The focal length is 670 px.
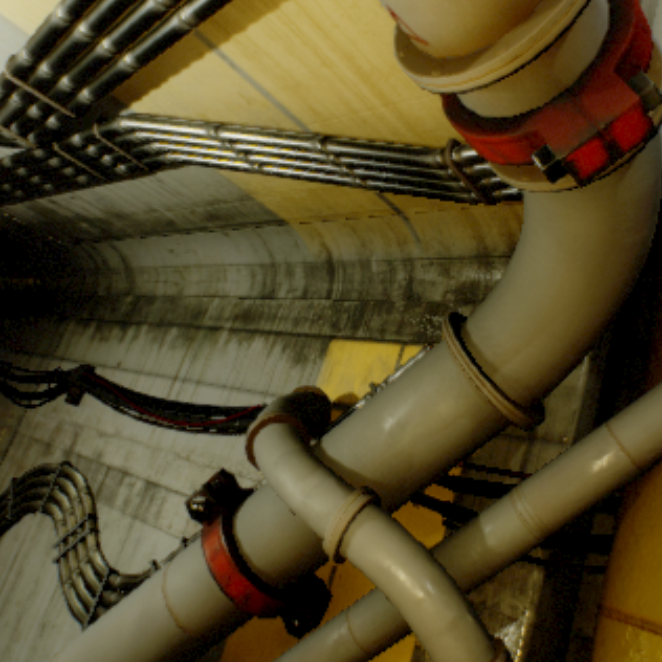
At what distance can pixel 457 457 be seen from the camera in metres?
3.04

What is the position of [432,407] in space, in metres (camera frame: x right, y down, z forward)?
(0.46, 0.33, 2.94)

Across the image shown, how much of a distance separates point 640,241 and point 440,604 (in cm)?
158

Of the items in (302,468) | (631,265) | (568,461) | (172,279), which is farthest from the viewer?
(172,279)

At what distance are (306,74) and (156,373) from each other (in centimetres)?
360

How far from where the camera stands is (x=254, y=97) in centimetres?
340

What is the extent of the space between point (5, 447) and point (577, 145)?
713cm

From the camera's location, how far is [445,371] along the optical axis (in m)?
2.94

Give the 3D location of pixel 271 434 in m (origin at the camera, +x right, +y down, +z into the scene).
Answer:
(-0.27, 0.49, 3.31)

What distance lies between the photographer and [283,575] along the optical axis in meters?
3.35

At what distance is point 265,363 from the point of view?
505 centimetres

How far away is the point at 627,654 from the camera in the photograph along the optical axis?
246 cm

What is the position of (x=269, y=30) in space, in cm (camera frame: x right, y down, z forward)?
(-25, -129, 285)

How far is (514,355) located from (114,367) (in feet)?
15.4

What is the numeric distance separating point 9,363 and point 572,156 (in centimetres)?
776

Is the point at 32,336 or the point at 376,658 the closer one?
the point at 376,658

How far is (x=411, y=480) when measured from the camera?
10.1 ft

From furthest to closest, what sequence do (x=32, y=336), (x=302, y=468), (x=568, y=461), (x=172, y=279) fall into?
(x=32, y=336)
(x=172, y=279)
(x=302, y=468)
(x=568, y=461)

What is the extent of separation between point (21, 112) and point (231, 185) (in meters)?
1.44

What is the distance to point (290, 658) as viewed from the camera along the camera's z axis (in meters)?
3.33

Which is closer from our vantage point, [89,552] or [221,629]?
[221,629]

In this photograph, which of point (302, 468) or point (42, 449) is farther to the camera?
point (42, 449)

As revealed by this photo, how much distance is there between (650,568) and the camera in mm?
2514
